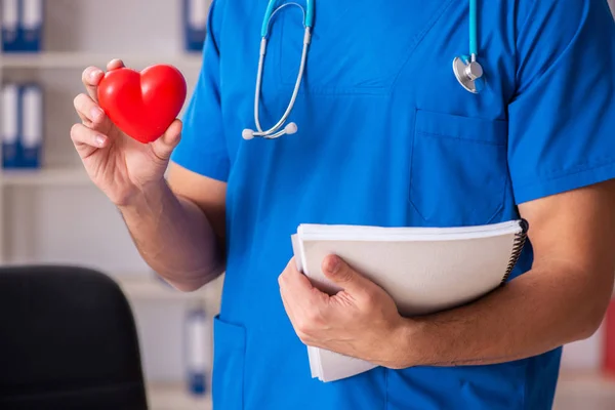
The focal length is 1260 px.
The distance from the camera to the blue binder file at (x=197, y=350) minus the distance to the binder at (x=408, y=271) comes out to 2.24 metres.
From the camera's viewpoint, the closer of the surface at (x=63, y=44) and the surface at (x=446, y=213) is the surface at (x=446, y=213).
Along the camera's viewing axis, the surface at (x=590, y=19) is 1.65 metres out.
The camera sees the surface at (x=276, y=338) at a depth of 1.72 metres.
A string stretched from the blue binder file at (x=197, y=350) to the binder at (x=408, y=271) would measure 2.30 metres.
A straight line from the surface at (x=590, y=19) to the surface at (x=446, y=213) would be 0.32 metres long.
The surface at (x=276, y=338) and the surface at (x=63, y=44) are 2.43 metres apart.
